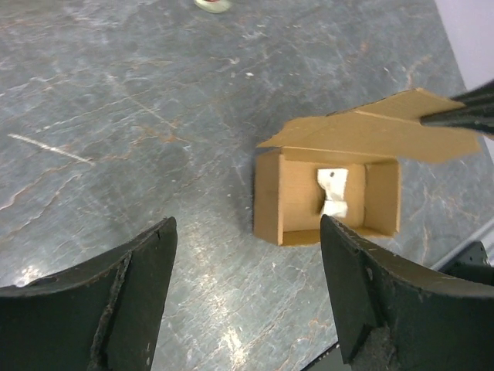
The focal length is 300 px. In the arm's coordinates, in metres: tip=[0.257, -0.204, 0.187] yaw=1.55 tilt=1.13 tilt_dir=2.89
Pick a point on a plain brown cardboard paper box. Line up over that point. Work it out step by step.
Plain brown cardboard paper box: pixel (363, 139)
Where the gripper would land: (173, 239)
Gap right in the picture ≈ 0.146 m
Gap up in the picture ≈ 0.088 m
Picture right, in the arm's axes = (cos(yaw), sin(yaw)) = (cos(1.55), sin(1.55)) = (0.021, 1.000)
Picture up, in the arm's axes = (-sin(yaw), cos(yaw)) = (-1.000, 0.021)
Move = gap right * picture right + gap up * picture up = 0.146 * (0.021, 1.000) + 0.088 * (-1.000, 0.021) = (-0.085, 0.148) m
Target = tip + move = (0.257, -0.204) + (-0.085, 0.148) = (0.172, -0.056) m
Length of the move = sqrt((-0.085)^2 + 0.148^2) = 0.171 m
Lined up before moving (within 0.02 m)? 0.171 >= 0.02, so no
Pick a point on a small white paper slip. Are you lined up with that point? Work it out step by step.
Small white paper slip: pixel (332, 179)
Where the gripper would land: (173, 239)
Gap right in the picture ≈ 0.192 m
Gap up in the picture ≈ 0.076 m
Picture right, in the arm's axes = (cos(yaw), sin(yaw)) = (cos(1.55), sin(1.55)) = (0.021, 1.000)
Picture up, in the arm's axes = (-sin(yaw), cos(yaw)) = (-1.000, 0.021)
Move = gap right * picture right + gap up * picture up = 0.192 * (0.021, 1.000) + 0.076 * (-1.000, 0.021) = (-0.072, 0.194) m
Target = tip + move = (0.257, -0.204) + (-0.072, 0.194) = (0.185, -0.010) m
Length of the move = sqrt((-0.072)^2 + 0.194^2) = 0.207 m
Lined up (within 0.02 m)? 0.207 >= 0.02, so no
